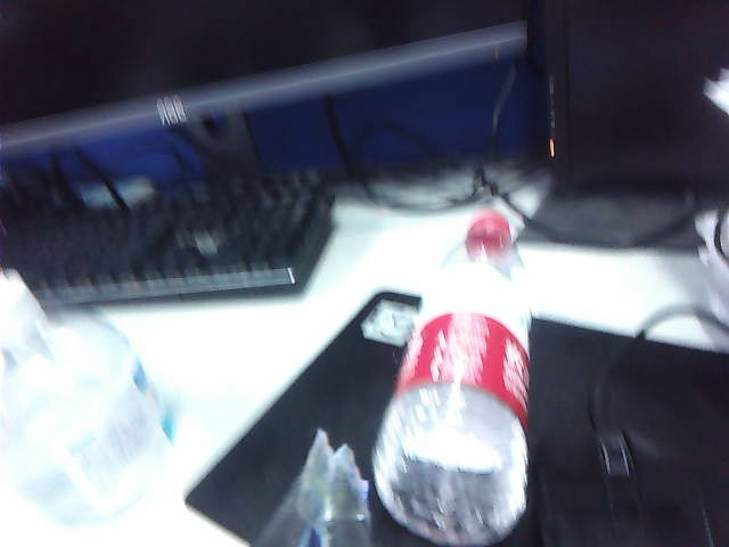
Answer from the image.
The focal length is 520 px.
can u tell if the sanitizer bottle located at (74,423) is left or right of gripper
left
What's the remaining forward stroke to the sanitizer bottle located at (74,423)? [millimetres]
114 millimeters
